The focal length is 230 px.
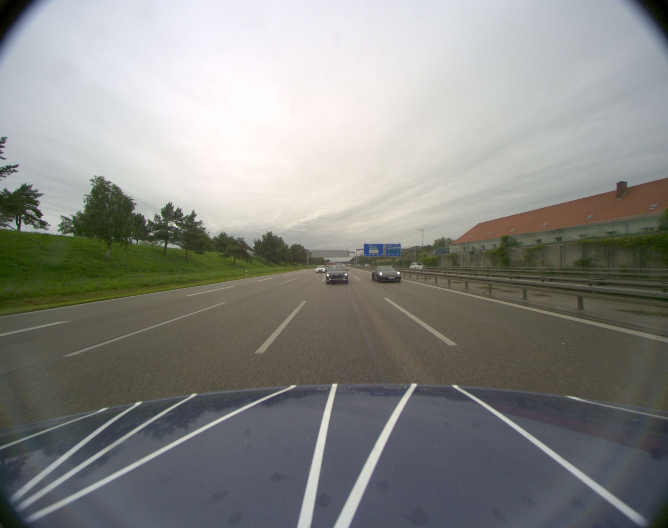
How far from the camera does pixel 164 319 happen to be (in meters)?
7.75

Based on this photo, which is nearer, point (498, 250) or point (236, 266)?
point (498, 250)

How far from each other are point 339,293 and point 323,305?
365cm

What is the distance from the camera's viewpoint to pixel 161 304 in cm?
1128

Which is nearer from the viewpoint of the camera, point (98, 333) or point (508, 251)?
point (98, 333)

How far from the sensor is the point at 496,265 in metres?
41.6

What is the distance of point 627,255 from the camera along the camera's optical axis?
22843mm

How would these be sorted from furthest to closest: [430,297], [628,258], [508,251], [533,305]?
1. [508,251]
2. [628,258]
3. [430,297]
4. [533,305]

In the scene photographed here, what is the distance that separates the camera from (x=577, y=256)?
27.7 meters

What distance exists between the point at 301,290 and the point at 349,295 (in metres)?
4.61

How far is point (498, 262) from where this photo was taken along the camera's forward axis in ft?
134

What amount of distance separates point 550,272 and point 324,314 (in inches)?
1367

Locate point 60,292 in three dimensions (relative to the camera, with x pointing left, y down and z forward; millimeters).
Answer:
(16503, 1527, 14082)

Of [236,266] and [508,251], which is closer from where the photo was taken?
[508,251]

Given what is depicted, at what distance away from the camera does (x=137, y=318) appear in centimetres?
831

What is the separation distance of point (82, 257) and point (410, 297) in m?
33.7

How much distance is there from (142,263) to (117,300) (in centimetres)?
2253

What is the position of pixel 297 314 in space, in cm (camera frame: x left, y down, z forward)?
(129, 163, 805)

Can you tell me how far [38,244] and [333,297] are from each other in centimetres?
3233

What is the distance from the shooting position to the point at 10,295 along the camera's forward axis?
11915 millimetres

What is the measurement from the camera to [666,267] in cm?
2006

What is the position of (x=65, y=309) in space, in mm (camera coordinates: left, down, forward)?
(12101, 1912, 10498)

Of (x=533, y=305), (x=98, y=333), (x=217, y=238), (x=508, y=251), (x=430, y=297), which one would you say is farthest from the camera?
(x=217, y=238)
